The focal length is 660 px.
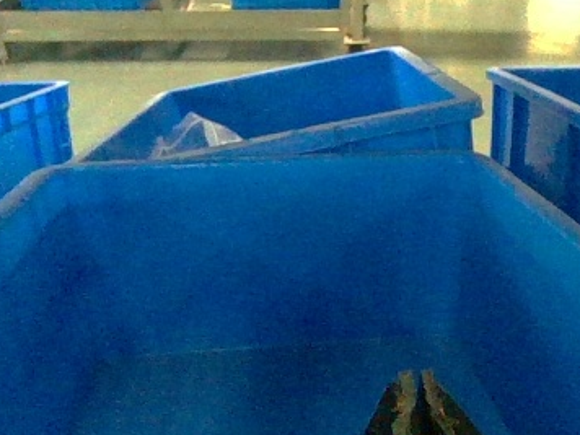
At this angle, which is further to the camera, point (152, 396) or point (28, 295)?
point (152, 396)

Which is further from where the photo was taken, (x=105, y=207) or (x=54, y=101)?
(x=54, y=101)

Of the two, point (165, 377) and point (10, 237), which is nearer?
point (10, 237)

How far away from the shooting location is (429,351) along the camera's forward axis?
1.650 feet

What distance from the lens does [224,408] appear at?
46.9 cm

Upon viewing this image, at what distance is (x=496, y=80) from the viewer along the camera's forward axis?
0.903 metres

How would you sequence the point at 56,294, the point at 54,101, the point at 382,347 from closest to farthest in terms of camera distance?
1. the point at 56,294
2. the point at 382,347
3. the point at 54,101

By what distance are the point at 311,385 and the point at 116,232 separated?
18.3cm

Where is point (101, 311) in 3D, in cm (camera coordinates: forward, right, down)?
(51.7, -14.3, 7.3)

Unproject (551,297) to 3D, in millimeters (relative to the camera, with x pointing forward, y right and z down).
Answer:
(341, 140, 43)

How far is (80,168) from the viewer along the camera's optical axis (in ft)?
1.602

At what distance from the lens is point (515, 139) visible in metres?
0.823

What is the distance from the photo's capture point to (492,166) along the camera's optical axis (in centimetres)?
45.5

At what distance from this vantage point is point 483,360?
453mm

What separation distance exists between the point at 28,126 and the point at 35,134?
16 mm

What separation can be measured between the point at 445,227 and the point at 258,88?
0.505m

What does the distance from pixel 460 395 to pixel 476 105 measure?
0.743 ft

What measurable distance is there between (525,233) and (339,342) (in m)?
0.202

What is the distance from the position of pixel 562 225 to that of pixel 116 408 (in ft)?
1.080

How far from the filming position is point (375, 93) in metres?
0.933

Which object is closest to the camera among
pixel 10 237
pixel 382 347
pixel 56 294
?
pixel 10 237

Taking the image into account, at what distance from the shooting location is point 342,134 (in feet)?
1.692

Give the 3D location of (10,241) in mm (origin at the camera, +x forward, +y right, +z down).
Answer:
(388, -156, 15)
